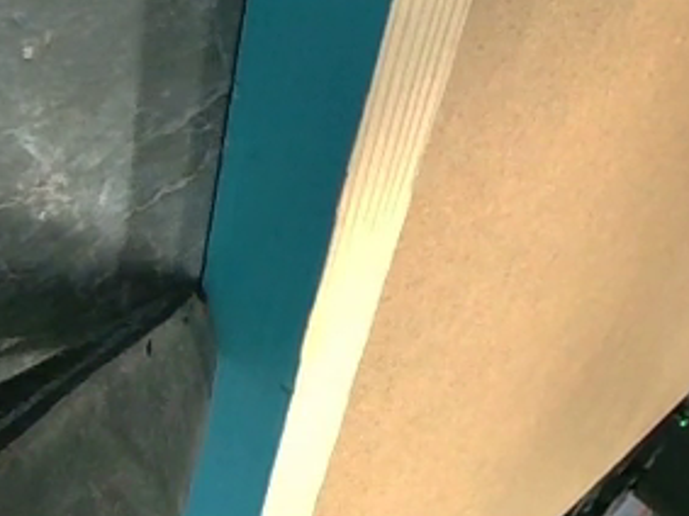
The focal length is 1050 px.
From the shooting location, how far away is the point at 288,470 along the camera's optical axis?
0.166m

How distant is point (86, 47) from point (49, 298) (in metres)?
0.035

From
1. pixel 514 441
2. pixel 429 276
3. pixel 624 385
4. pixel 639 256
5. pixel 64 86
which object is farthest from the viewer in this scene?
pixel 624 385

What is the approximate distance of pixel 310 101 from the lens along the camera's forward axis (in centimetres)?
12.3

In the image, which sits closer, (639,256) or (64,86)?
(64,86)

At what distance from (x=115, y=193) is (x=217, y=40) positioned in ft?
0.071

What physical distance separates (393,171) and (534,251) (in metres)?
0.090

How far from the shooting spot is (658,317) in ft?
1.160

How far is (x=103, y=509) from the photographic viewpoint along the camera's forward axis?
0.388ft

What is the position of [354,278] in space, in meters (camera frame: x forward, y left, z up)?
(0.143, -0.002, -0.003)

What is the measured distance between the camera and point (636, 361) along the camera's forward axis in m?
0.370

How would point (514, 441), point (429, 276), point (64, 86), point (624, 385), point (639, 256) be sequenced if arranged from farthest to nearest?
point (624, 385), point (514, 441), point (639, 256), point (429, 276), point (64, 86)

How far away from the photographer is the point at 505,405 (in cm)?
27.0

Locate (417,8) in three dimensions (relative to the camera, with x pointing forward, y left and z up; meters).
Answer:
(0.114, -0.008, 0.027)

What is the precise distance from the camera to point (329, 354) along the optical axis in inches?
5.95

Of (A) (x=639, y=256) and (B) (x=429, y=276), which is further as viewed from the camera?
(A) (x=639, y=256)

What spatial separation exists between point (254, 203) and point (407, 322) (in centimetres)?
5.9

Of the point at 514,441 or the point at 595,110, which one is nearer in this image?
the point at 595,110

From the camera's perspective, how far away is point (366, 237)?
0.138 metres

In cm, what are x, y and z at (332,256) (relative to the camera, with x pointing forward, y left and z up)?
(13.4, 0.1, 0.0)

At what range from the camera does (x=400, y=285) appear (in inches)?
6.92
